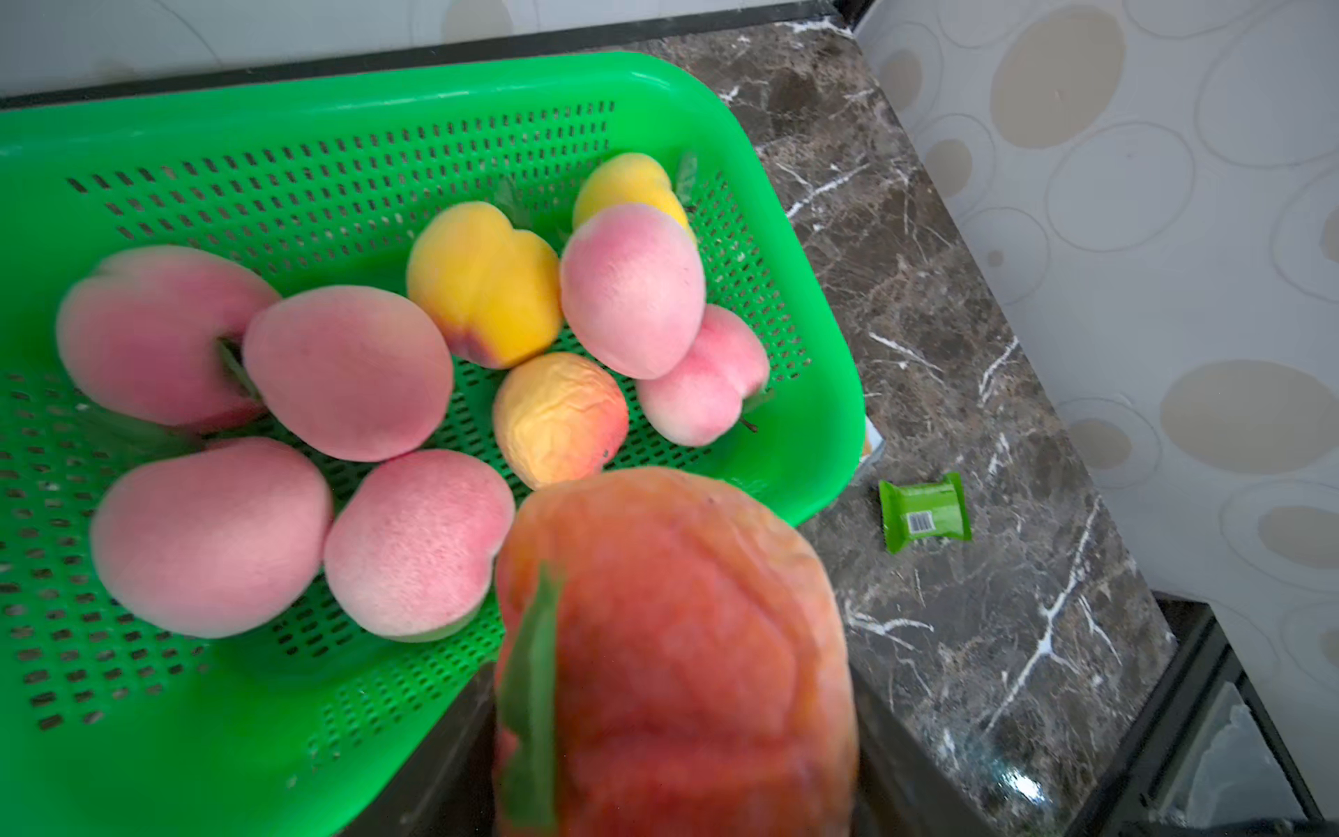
Question: Which is nearer in depth, the green snack packet at (923, 510) or the pink peach at (630, 268)?
Answer: The pink peach

Question: Is the width of the pink peach at (630, 268) above 3 cm?
Answer: Yes

